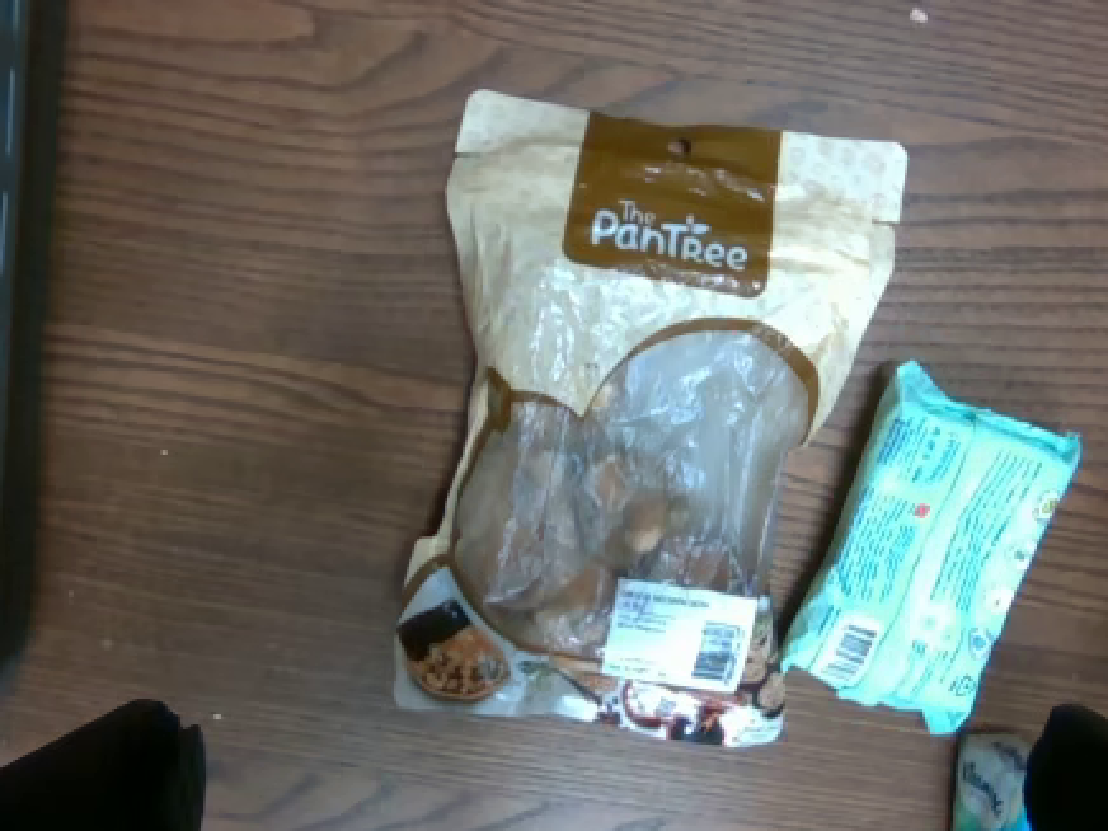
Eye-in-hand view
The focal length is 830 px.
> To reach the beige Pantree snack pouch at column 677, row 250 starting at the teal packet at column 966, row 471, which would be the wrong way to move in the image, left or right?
Right.
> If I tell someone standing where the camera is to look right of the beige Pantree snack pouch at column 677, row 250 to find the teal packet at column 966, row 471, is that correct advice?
Yes.
